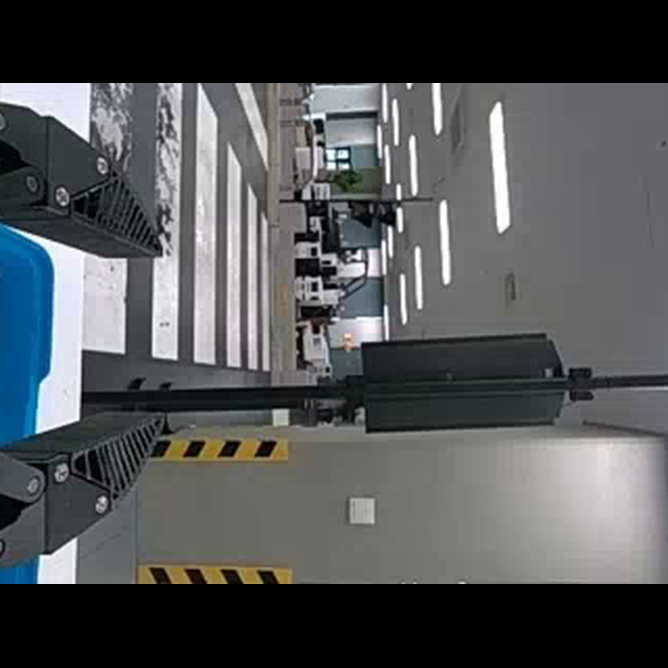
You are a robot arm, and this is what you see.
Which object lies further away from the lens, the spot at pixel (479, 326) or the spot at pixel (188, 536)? the spot at pixel (479, 326)
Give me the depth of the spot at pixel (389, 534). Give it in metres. about 2.29 m
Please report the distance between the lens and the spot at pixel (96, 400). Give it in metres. about 1.63 m
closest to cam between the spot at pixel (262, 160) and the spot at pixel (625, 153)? the spot at pixel (625, 153)
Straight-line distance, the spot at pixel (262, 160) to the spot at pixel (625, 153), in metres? about 4.30 m
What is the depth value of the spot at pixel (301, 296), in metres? about 6.89 m
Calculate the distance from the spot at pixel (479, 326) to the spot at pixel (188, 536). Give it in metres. about 3.46 m
